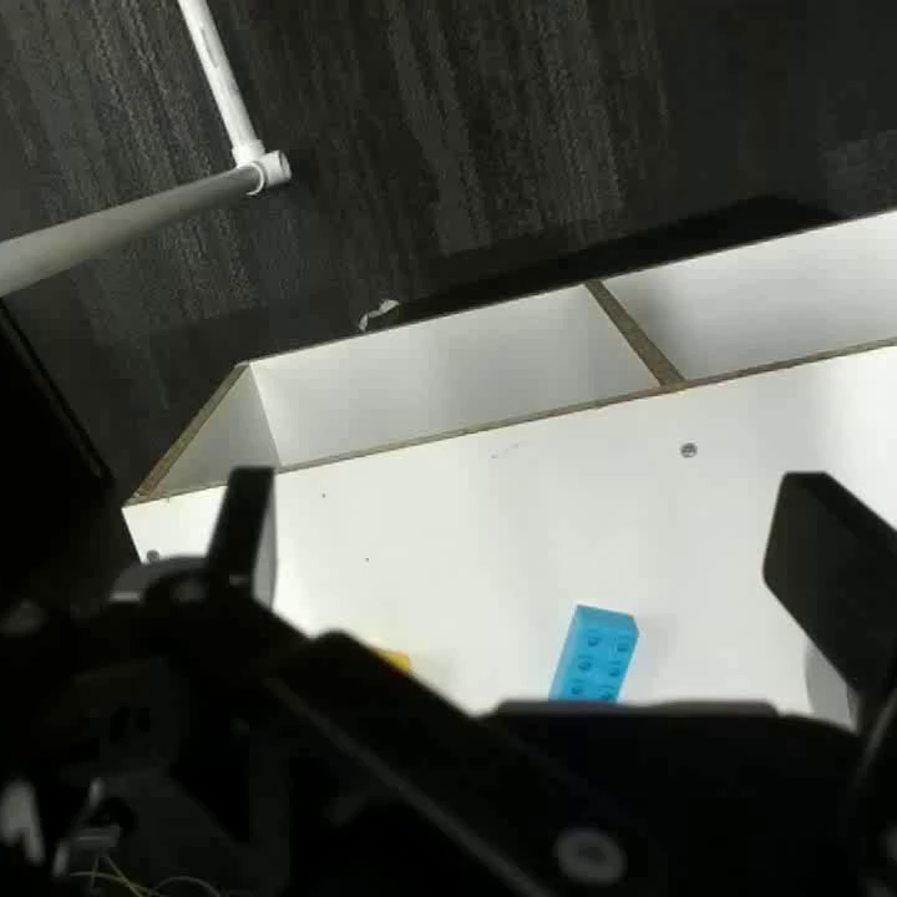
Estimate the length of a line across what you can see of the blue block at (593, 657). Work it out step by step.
Real size ≈ 3.7 cm
Opposite edges: (561, 648), (630, 668)
Size in pixels = sqrt((630 - 561)^2 + (668 - 648)^2) = 72 px
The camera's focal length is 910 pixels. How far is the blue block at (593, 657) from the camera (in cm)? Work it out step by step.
Depth = focal length * real size / size in pixels = 910 * 3.7 / 72 = 46.8 cm
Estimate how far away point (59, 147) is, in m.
1.241
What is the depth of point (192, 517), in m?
0.510
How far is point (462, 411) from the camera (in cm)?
74.0
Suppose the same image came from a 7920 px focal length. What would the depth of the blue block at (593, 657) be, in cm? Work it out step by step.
Depth = focal length * real size / size in pixels = 7920 * 3.7 / 72 = 407.0 cm
